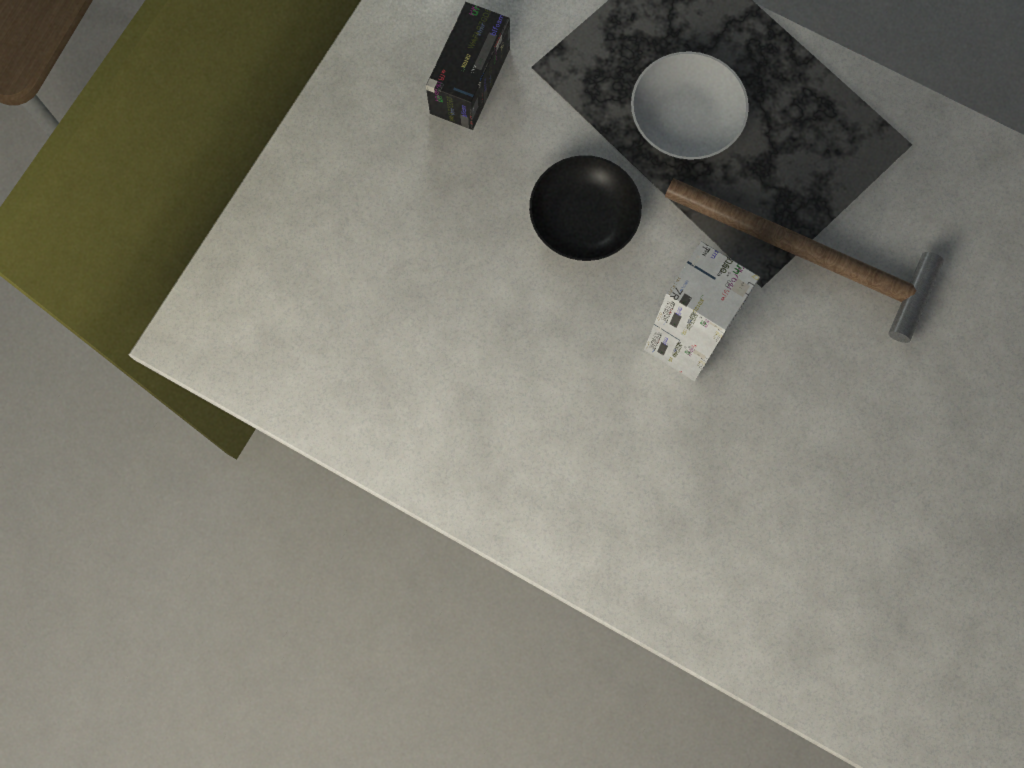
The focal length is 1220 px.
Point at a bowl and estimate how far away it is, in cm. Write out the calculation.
Position in the image: (689, 105)
Endpoints: (631, 105), (748, 105)
Size in the image = 748 - 631 = 117 px
Real size ≈ 14.4 cm
Distance from the camera = focal length * real size / size in the image = 1220 * 14.4 / 117 = 150.2 cm
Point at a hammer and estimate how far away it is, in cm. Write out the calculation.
Position in the image: (824, 256)
Endpoints: (666, 192), (926, 301)
Size in the image = sqrt((926 - 666)^2 + (301 - 192)^2) = 282 px
Real size ≈ 33.3 cm
Distance from the camera = focal length * real size / size in the image = 1220 * 33.3 / 282 = 144.1 cm
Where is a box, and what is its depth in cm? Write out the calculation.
Position in the image: (468, 65)
Endpoints: (444, 118), (492, 12)
Size in the image = sqrt((492 - 444)^2 + (118 - 12)^2) = 116 px
Real size ≈ 14.0 cm
Distance from the camera = focal length * real size / size in the image = 1220 * 14.0 / 116 = 147.2 cm
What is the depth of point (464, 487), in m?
1.420
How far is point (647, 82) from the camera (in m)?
1.517
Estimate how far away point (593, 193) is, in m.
1.501
